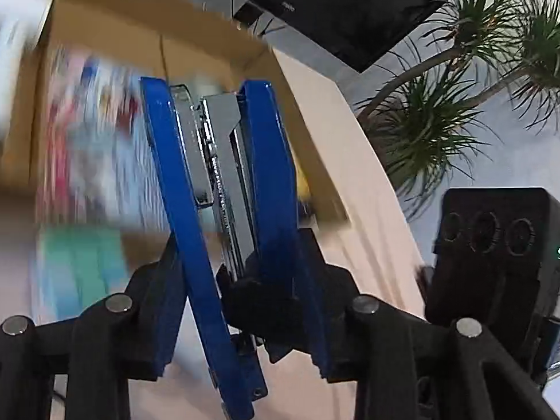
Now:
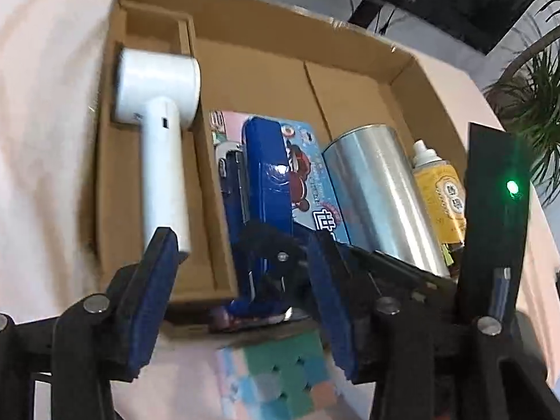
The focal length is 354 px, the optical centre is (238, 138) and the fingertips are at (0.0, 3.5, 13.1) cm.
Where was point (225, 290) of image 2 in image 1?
[35, 178]
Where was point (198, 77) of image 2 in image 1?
[47, 9]
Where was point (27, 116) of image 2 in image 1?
out of view
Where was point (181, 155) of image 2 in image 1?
[18, 67]
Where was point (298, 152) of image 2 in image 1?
[131, 96]
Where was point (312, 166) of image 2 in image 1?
[141, 110]
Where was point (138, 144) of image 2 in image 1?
out of view
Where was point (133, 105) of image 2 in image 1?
out of view
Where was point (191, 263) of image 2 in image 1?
[12, 158]
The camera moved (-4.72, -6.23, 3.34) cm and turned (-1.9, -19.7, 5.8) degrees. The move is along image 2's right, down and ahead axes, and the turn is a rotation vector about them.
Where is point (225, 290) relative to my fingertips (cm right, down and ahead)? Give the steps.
In image 1: (35, 178)
Lens distortion: significant, but it mostly cancels in the depth
With the camera's turn undone = (35, 178) rotated by (1.9, 19.7, -5.8) degrees = (179, 174)
Shift in y = 174 − 290 = -116 px
Pixels from centre = 174 − 138 = 36 px
Depth = (focal length × move down − pixels from centre × move ahead) / shift = (354 × (-6.23) − 36 × 3.34) / (-116) = (-2205.42 − 120.24) / (-116) = -2325.66 / (-116) = 20.0 cm
Right of the camera ≈ -0.8 cm
Down from the camera ≈ 9.2 cm
Offset = (right, down, depth) − fingertips = (-0.8, 9.2, 20.0) − (0.0, 3.5, 13.1) = (-0.8, 5.7, 6.9) cm
Between the fingers? no
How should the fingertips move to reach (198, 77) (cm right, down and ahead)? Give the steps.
In image 1: (47, 9)
Lens distortion: too large to triangulate
Depth ≈ 27.9 cm
Right of the camera ≈ -3.3 cm
Down from the camera ≈ -4.9 cm
Offset = (right, down, depth) − fingertips = (-3.3, -4.9, 27.9) − (0.0, 3.5, 13.1) = (-3.3, -8.4, 14.8) cm
Between the fingers? no
